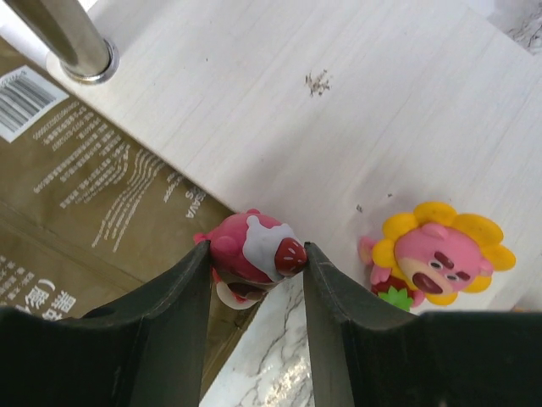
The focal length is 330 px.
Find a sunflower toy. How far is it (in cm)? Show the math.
Position in the image: (435, 253)
Edge pixels: (370, 279), (500, 228)
Size in the image = sqrt((500 - 370)^2 + (279 - 228)^2) = 140 px
Real size ≈ 6.3 cm
Distance from the camera = focal length * real size / size in the image = 330 * 6.3 / 140 = 14.8 cm
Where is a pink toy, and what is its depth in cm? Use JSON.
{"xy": [257, 250], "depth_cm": 13.2}
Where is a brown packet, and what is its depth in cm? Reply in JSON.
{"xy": [98, 216], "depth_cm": 20.9}
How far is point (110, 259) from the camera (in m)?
0.204
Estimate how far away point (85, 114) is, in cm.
22.0
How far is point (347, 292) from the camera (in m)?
0.089
